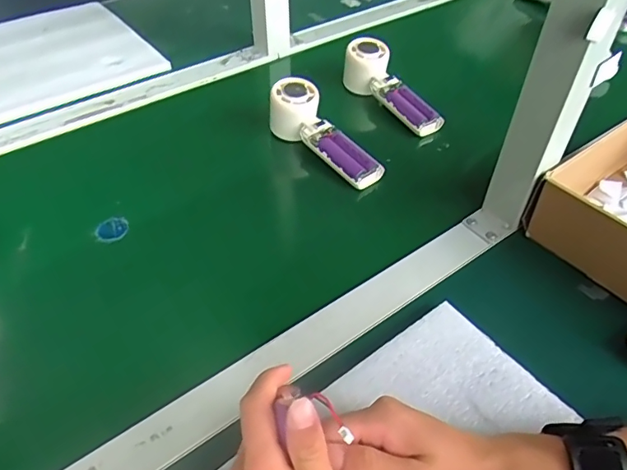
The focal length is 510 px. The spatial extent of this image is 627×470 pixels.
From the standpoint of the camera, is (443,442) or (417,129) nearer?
(443,442)

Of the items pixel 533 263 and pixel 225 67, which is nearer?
pixel 533 263

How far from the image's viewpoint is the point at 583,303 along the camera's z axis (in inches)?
17.91

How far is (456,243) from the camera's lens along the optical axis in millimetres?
505

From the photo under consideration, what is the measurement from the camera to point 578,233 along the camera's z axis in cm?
45.0

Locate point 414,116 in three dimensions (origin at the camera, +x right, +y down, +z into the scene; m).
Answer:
(0.124, -0.146, 0.626)

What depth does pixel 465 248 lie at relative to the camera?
1.643 ft

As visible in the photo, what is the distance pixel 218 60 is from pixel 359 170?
33.1 cm

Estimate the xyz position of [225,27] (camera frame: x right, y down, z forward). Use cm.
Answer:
(-14.3, -33.5, 82.2)

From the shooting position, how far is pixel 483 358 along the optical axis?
39.9 cm

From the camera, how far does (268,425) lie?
0.279 m

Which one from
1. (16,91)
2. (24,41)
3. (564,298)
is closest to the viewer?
(564,298)

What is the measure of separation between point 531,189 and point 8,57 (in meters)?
0.729

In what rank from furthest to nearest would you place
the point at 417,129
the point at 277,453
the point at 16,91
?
the point at 16,91, the point at 417,129, the point at 277,453

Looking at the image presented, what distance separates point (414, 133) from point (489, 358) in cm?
32.2

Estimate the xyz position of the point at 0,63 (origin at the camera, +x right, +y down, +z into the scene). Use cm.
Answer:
(-44.7, -24.5, 72.7)

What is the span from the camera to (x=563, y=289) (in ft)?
1.541

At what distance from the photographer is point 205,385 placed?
39.6 centimetres

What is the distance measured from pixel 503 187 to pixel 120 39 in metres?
0.590

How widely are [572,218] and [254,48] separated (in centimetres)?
51.4

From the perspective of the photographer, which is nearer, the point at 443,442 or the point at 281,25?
the point at 443,442

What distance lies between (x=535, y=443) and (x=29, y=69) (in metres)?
0.762

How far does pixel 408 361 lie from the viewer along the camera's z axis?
1.300 feet
